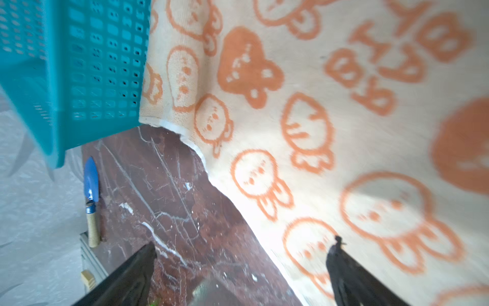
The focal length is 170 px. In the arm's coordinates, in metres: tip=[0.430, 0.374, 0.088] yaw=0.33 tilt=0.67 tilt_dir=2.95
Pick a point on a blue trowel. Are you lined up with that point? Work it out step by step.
Blue trowel: pixel (91, 182)
Spot straight below the gripper: (281, 204)
Gap right in the image ≈ -0.429 m
Gap up in the image ≈ -0.053 m, ignoring height (the point only appears above the landing spot because of the viewpoint)
Image right, in the arm's axes = (cos(yaw), sin(yaw)) = (cos(0.33), sin(0.33)) = (0.946, 0.324)
Image up, in the arm's axes = (-sin(yaw), cos(yaw)) = (-0.324, 0.946)
Move = gap right × image right + gap up × image up = -0.429 × (0.946, 0.324) + (-0.053) × (-0.324, 0.946) = (-0.389, -0.189) m
Goal = tip + move = (0.430, 0.374) + (-0.389, -0.189) = (0.041, 0.185) m
Distance to move = √((-0.389)² + (-0.189)²) = 0.432 m
Lined up (within 0.02 m)? 0.432 ≥ 0.02, so no
